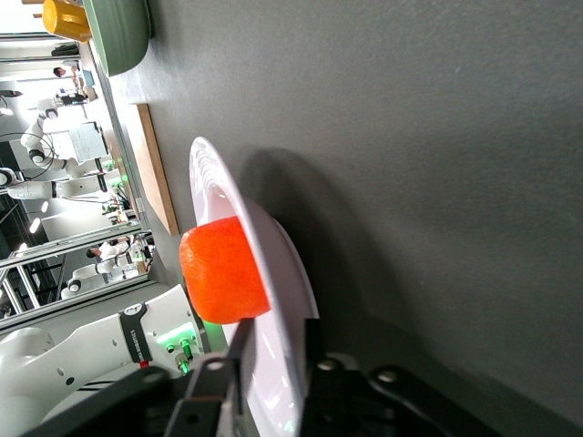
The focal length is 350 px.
Of the surface at 266,367 and the surface at 301,87, is the latter farther from the camera?
=> No.
What's the camera's distance to the surface at 467,87 in millimeters?
=> About 92 mm.
depth from camera for the plate at 293,297
In millimeters, please.
=> About 150 mm.
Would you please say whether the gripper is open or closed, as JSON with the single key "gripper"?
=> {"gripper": "open"}
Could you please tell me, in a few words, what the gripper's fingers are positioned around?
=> The rim of a white dish
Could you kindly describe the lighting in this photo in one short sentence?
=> The grey table is dimly lit with soft shadows, while the background is much brighter.
